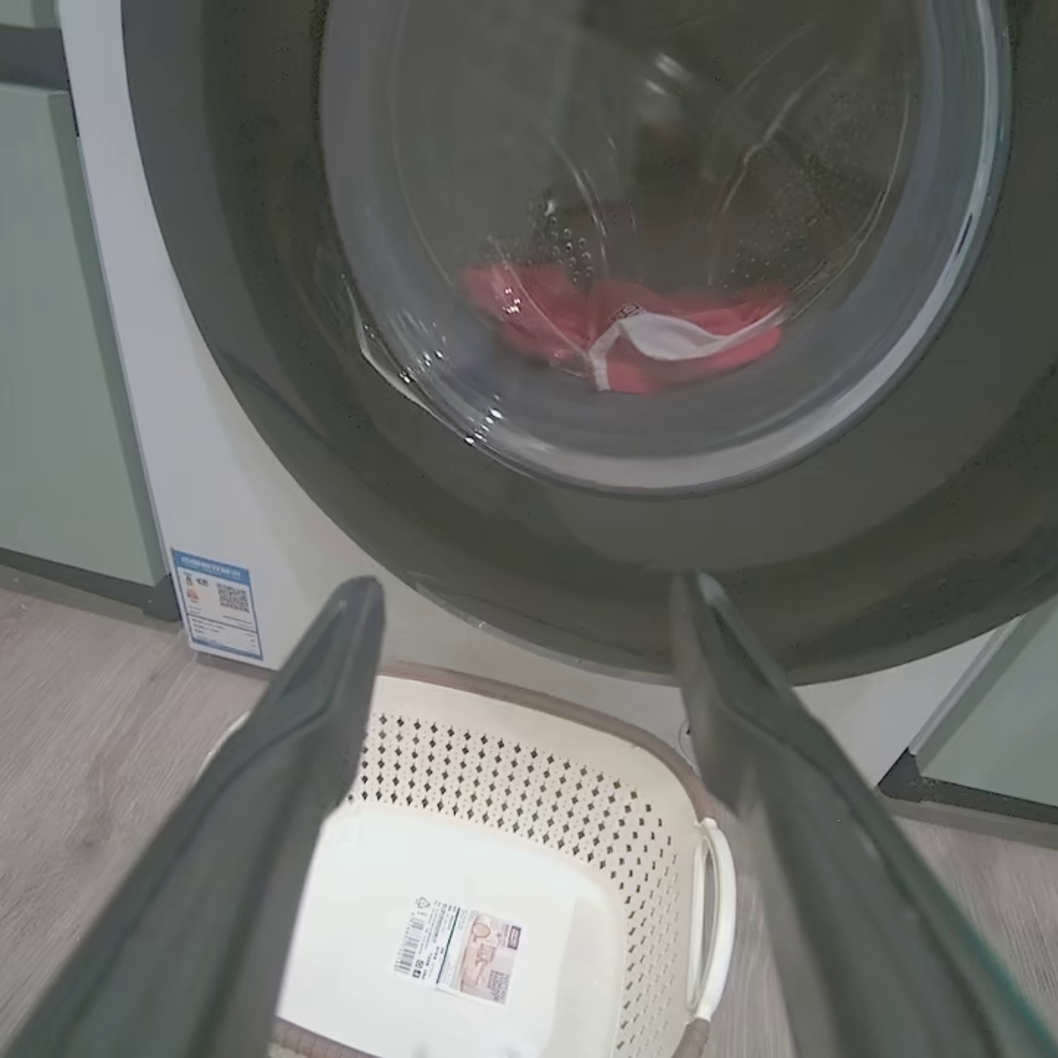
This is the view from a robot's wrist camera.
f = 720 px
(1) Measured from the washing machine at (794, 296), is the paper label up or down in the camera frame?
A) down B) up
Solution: A)
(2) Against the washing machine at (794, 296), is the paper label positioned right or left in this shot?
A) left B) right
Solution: A)
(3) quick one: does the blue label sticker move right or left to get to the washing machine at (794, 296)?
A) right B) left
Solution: A)
